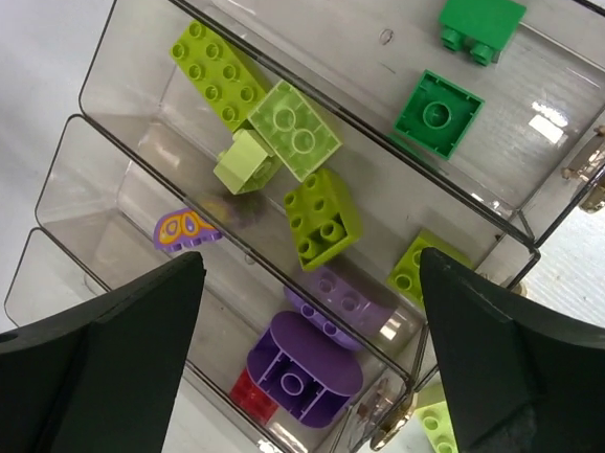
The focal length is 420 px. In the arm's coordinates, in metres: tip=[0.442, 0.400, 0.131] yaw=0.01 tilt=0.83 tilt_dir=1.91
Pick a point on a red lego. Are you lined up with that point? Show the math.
Red lego: at (247, 394)
Where the gripper would land if it went straight down: (356, 232)
Error right in the image ≈ -0.074 m
Error up in the image ≈ -0.108 m
Image right, in the arm's axes = (cos(yaw), sin(yaw)) = (cos(0.01), sin(0.01)) = (1.000, 0.010)
Image up, in the arm's axes = (-sin(yaw), cos(yaw)) = (-0.010, 1.000)
Move = error right × image right + error up × image up = -0.074 × (1.000, 0.010) + (-0.108) × (-0.010, 1.000) = (-0.073, -0.109) m
New position = tip + move = (0.442, 0.400) + (-0.073, -0.109) = (0.369, 0.291) m
Distance to move = √((-0.073)² + (-0.109)²) = 0.131 m
Lined up (within 0.02 m)? 0.131 ≥ 0.02, so no
